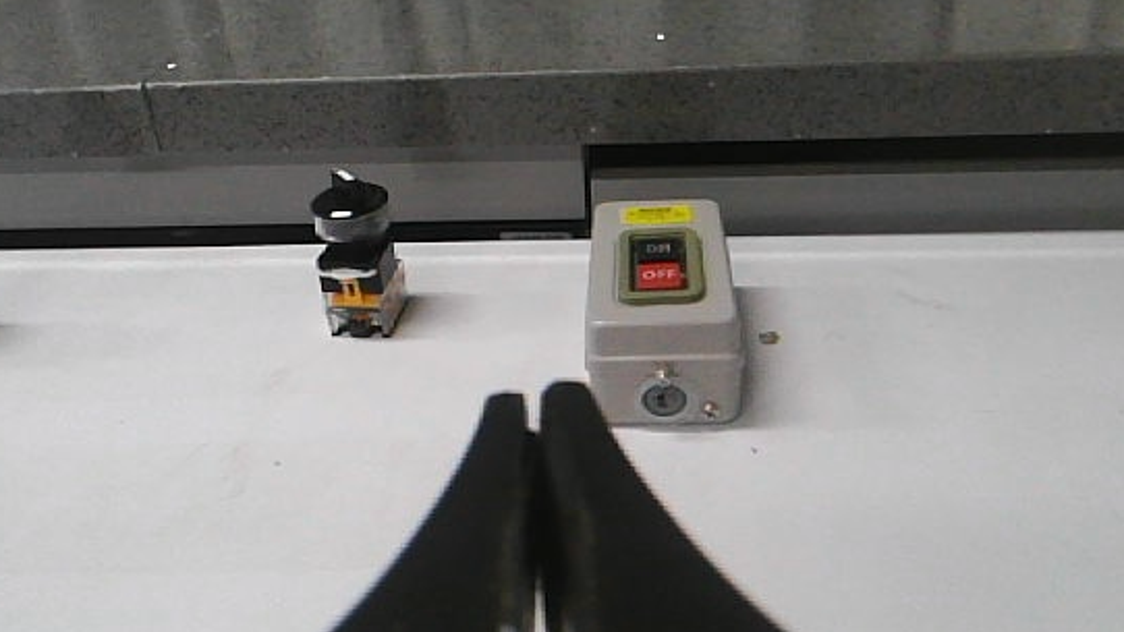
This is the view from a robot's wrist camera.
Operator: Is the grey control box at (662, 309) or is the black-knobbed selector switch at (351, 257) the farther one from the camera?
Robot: black-knobbed selector switch
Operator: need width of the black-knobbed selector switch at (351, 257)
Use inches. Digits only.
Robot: 1.3
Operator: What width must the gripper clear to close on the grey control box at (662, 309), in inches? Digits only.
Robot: 2.3
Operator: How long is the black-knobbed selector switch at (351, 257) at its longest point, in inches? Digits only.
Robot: 3.0
